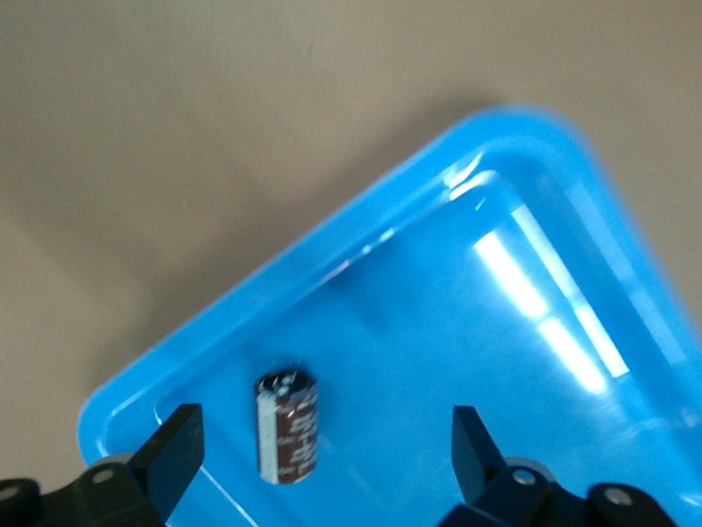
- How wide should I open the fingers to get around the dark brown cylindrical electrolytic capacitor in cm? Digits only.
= 2.8
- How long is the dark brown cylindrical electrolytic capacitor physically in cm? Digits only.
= 5.7
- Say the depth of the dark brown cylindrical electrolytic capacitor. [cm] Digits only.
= 20.2
